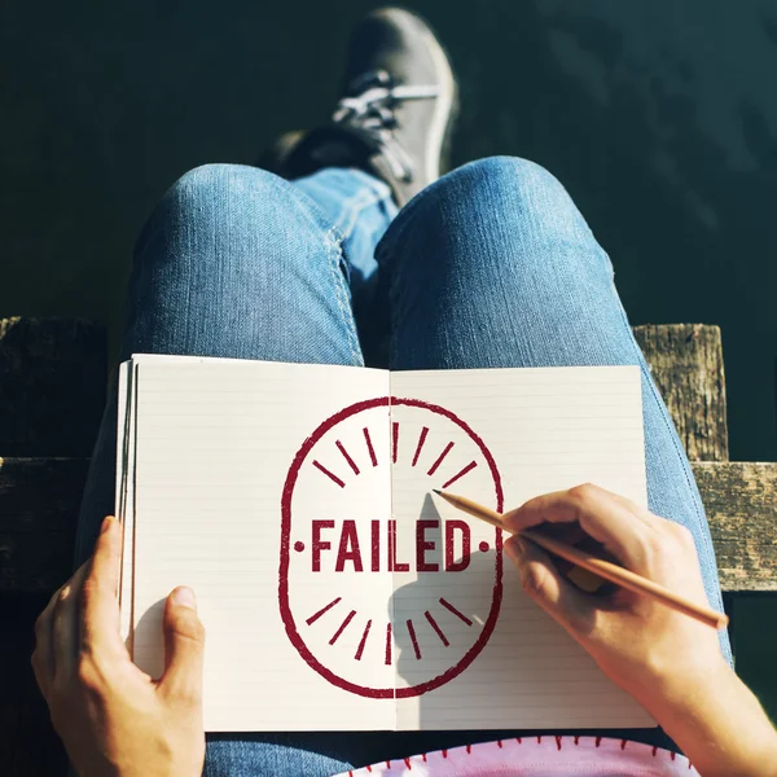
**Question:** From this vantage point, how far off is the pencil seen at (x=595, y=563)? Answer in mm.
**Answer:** It's roughly 621 mm from the lens.

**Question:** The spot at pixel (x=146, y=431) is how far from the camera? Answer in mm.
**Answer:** 682 mm, roughly.

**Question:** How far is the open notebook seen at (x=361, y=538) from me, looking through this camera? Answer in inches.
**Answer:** It's 26.6 in away.

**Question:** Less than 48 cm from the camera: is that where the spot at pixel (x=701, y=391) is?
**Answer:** No

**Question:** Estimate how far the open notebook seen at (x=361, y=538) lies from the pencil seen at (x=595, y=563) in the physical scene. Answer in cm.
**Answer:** Best guess: 13.3 cm.

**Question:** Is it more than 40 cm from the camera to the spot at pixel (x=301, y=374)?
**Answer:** Yes

